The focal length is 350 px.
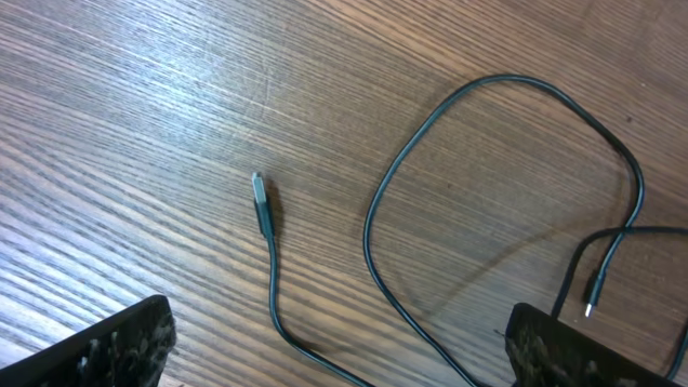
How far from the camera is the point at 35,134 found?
168 millimetres

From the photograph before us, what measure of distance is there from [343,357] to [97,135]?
0.170m

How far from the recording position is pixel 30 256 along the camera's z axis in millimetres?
172

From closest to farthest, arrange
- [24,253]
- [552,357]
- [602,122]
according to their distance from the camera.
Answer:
[552,357], [24,253], [602,122]

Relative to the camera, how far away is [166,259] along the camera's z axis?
178mm

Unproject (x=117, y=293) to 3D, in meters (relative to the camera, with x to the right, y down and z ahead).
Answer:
(-0.115, 0.051, 0.177)

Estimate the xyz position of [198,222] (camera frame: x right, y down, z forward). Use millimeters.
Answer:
(-74, 15, 178)

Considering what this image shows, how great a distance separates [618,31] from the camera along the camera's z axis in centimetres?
19.5

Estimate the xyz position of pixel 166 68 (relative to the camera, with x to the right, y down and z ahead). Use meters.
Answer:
(-0.088, -0.062, 0.172)

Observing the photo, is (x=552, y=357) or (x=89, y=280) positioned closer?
(x=552, y=357)

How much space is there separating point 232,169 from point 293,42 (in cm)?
7.1

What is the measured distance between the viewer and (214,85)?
17.5 centimetres

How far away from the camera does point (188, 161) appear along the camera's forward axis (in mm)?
176

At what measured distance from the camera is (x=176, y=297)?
0.589 ft

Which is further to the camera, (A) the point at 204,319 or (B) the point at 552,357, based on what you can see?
(A) the point at 204,319

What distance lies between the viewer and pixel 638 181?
0.656ft

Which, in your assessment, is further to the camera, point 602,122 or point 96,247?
point 602,122

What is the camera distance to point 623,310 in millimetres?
205

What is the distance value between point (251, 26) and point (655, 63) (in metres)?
0.225

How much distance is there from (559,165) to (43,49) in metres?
0.272

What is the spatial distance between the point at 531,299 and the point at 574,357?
14.6 cm

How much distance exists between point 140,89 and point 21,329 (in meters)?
0.134

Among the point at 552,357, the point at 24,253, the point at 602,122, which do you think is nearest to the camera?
the point at 552,357
